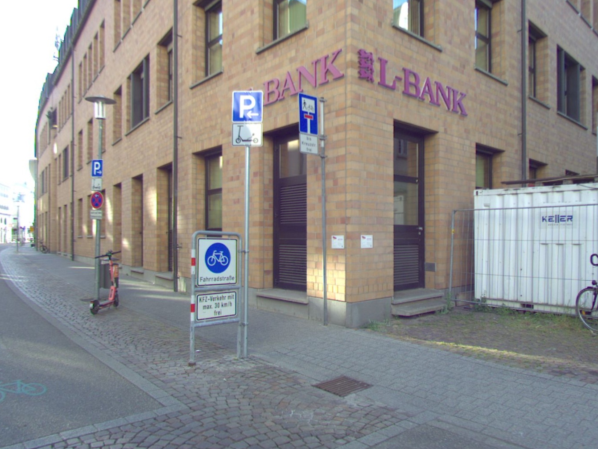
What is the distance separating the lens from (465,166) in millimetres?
9524

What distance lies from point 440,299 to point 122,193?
528 inches

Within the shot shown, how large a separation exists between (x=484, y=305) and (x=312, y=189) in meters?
4.13

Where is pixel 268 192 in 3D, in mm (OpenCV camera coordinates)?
(-630, -641, 9333)

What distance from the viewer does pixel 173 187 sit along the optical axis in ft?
41.6

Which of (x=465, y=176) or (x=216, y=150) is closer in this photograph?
(x=465, y=176)

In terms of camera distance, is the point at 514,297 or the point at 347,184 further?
the point at 514,297

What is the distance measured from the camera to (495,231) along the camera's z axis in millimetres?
8544

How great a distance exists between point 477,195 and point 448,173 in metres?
1.27

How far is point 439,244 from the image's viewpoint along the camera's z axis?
8911 millimetres

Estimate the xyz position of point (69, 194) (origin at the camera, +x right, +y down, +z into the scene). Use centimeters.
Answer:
(-1450, -186, 2913)

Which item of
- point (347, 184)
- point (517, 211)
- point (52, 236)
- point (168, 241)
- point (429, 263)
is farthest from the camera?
point (52, 236)

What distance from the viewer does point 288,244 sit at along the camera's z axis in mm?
9107

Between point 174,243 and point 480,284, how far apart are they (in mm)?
9263

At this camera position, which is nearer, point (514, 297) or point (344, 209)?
point (344, 209)

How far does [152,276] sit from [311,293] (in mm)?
7643

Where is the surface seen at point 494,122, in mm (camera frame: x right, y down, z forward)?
(4731, -2393, 10506)

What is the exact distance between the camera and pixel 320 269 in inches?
307

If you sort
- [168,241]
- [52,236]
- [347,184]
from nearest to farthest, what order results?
[347,184] → [168,241] → [52,236]

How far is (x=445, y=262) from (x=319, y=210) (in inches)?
118

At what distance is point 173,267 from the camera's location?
1383 centimetres

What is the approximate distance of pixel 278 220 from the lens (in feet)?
30.5

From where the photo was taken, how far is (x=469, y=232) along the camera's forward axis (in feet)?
31.4
